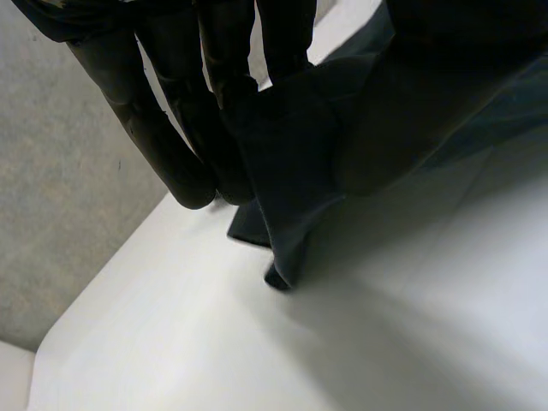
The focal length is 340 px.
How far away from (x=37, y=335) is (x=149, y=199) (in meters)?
0.34

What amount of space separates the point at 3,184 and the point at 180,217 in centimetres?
29.4

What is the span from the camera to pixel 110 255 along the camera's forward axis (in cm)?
68.2

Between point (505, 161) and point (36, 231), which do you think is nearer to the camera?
point (505, 161)

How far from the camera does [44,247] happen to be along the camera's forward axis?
0.61 m

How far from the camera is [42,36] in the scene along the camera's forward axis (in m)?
0.53

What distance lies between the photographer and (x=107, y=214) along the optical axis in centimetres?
66.0

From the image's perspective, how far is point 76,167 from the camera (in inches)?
23.93

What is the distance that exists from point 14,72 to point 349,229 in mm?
578

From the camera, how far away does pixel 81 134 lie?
0.60m

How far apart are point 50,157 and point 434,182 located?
2.010ft

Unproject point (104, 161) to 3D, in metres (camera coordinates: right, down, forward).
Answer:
(-0.322, -0.089, 0.630)

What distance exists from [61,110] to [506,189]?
645 millimetres

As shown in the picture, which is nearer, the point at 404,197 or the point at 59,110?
the point at 404,197

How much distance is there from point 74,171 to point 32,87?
14.9 cm

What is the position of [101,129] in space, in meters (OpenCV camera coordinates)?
(-0.317, -0.144, 0.612)

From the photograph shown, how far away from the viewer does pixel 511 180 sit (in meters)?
0.21

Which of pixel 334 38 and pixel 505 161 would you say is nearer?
pixel 505 161

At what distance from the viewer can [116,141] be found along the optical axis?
63.1 cm

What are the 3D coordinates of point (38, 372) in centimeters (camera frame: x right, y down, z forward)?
(-39.6, 27.6, 55.8)

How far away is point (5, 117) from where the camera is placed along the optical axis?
1.746 ft
